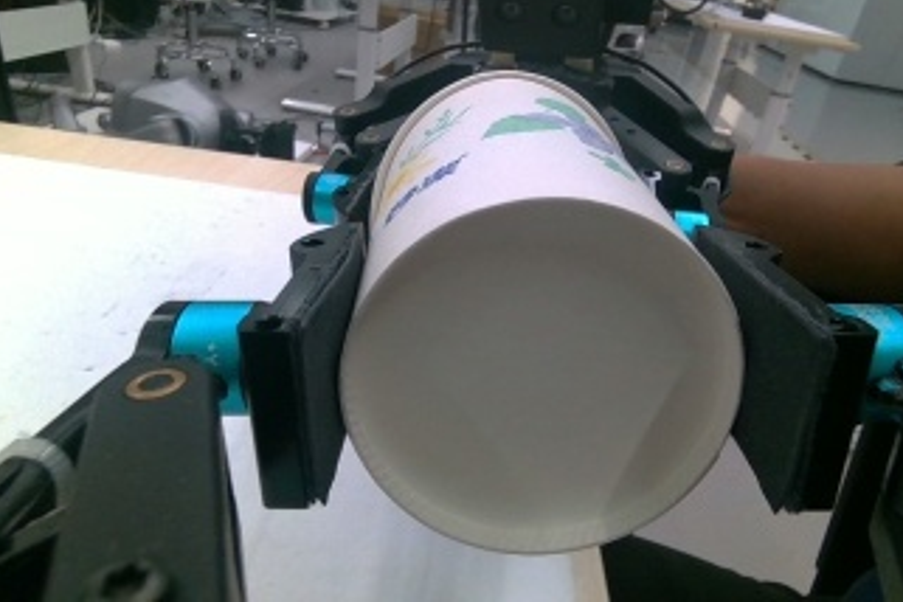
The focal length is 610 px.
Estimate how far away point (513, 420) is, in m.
0.083
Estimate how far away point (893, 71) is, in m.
4.660
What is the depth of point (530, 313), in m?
0.079
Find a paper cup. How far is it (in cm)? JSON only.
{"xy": [541, 369], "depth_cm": 8.1}
